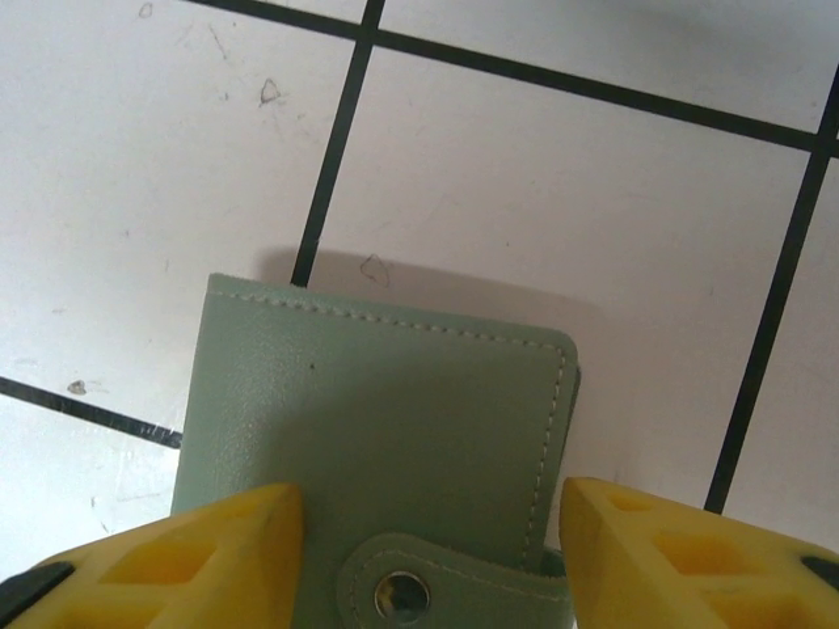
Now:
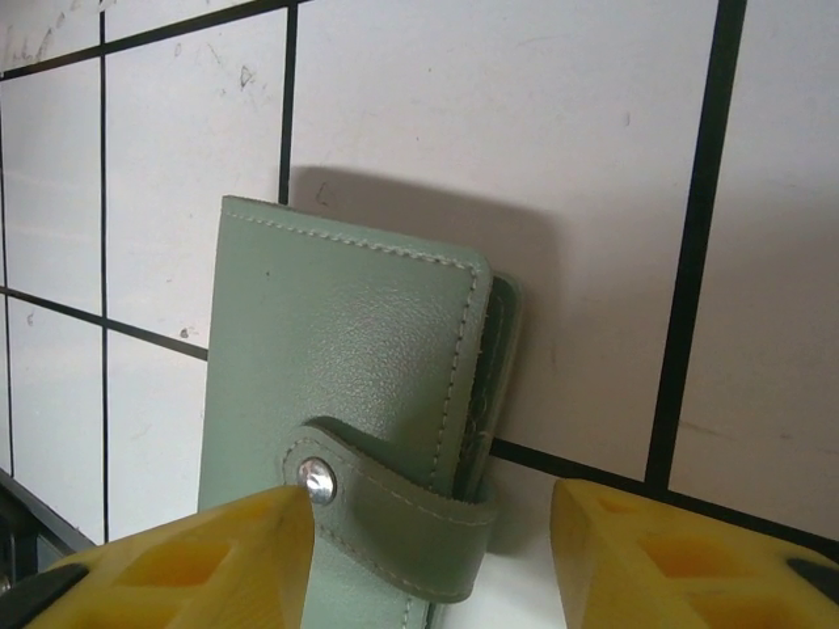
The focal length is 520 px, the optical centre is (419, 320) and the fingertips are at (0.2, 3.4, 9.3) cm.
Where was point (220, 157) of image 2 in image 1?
[203, 173]
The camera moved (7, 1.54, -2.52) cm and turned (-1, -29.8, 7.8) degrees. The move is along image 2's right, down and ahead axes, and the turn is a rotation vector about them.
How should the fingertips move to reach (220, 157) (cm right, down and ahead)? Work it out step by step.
In image 1: (203, 173)
Lens distortion: small
Without the rotation = (203, 173) rotated by (1, 29.8, -7.8) degrees = (467, 185)
Shift in x = 467 - 220 = 247 px
Pixels from centre = 467 - 419 = 48 px
Depth = (focal length * move right - pixels from centre * move ahead) / shift = (520 * 7 - 48 * (-2.52)) / 247 = (3640 - (-120.96)) / 247 = 3760.96 / 247 = 15.2 cm
Right of the camera = (x - centre x) * depth / focal length = (220 - 419) * 15.2 / 520 = -5.8 cm
Down from the camera = (y - centre y) * depth / focal length = (157 - 320) * 15.2 / 520 = -4.8 cm
From the fingertips = (right, down, depth) - fingertips = (-5.8, -4.8, 15.2) - (0.2, 3.4, 9.3) = (-6.0, -8.2, 5.9) cm
Between the fingers? no
